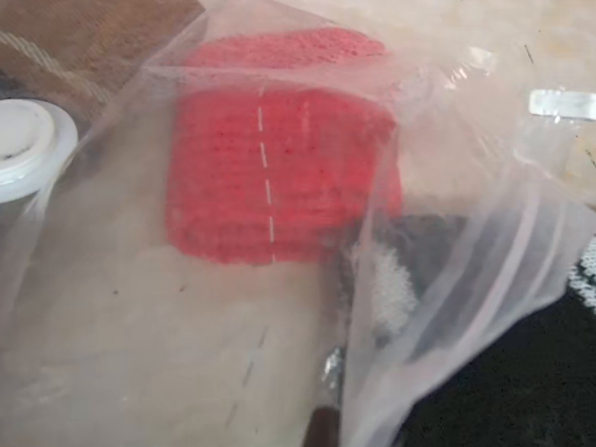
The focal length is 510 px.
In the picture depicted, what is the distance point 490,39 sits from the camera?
40.6cm

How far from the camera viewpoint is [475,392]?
0.205 metres

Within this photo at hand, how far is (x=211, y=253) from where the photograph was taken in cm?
24.6

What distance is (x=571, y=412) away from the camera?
0.205 metres

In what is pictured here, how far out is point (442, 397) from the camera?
20.8cm

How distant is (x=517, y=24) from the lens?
0.424 meters

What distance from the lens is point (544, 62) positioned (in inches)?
15.92
